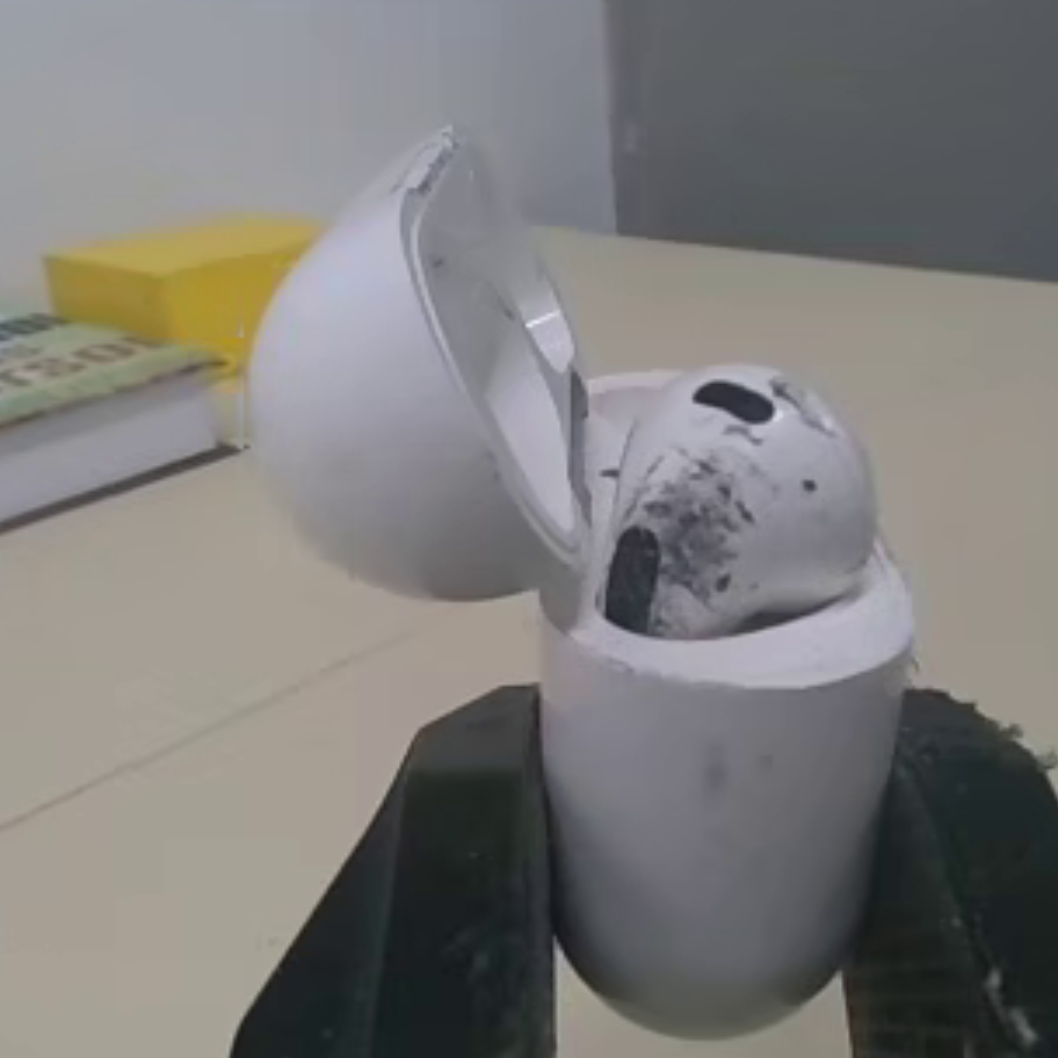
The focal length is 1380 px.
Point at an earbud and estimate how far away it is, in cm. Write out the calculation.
Pixel: (743, 527)
Endpoints: (739, 367), (739, 631)
Size in pixels = 631 − 367 = 264 px
Real size ≈ 1.4 cm
Depth = focal length × real size / size in pixels = 1380 × 1.4 / 264 = 7.3 cm
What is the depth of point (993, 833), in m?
0.07
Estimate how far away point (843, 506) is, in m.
0.07
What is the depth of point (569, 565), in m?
0.07
